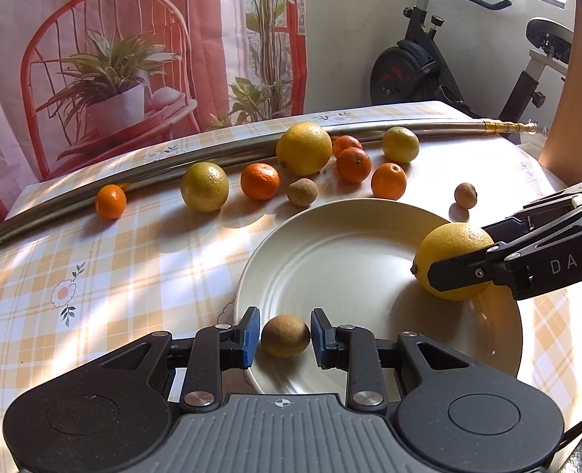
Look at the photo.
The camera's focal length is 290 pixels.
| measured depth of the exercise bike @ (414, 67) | 99.2 cm. |
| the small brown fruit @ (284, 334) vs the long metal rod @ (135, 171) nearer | The small brown fruit. |
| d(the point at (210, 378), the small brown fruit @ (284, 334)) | 7.4 cm. |
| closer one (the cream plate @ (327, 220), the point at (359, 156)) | The cream plate @ (327, 220). |
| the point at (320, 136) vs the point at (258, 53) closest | The point at (320, 136). |
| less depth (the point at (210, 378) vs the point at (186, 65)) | The point at (210, 378). |
